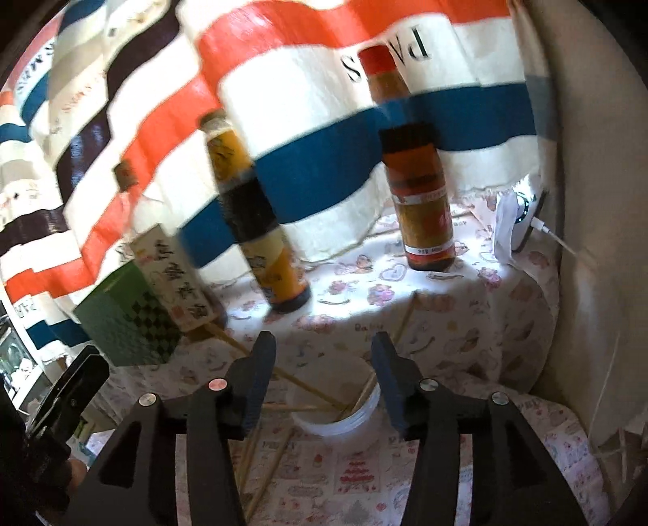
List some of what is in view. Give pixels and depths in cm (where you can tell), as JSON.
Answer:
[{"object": "white cup", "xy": [332, 415]}, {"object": "white charger", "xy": [520, 221], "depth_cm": 21.6}]

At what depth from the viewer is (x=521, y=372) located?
0.917ft

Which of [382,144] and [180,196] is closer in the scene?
[382,144]

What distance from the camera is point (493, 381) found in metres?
0.261

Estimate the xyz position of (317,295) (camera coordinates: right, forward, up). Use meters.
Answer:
(-0.008, 0.303, -0.028)

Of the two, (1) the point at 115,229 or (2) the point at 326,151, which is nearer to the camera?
(2) the point at 326,151

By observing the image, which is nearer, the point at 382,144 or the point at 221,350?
the point at 382,144

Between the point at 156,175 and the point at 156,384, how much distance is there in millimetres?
341

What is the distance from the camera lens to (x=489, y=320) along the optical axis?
9.41 inches

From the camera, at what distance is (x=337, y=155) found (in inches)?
7.32

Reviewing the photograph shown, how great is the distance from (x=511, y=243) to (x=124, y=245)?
58.1cm

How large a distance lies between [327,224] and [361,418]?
0.586 ft

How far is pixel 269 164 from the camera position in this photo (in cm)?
18.4

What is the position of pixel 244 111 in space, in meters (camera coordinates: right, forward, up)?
(-0.064, 0.163, 0.131)

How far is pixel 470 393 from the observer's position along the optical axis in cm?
25.6

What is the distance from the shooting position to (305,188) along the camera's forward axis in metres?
0.191

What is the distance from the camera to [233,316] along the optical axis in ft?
1.068

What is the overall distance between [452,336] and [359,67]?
321 millimetres
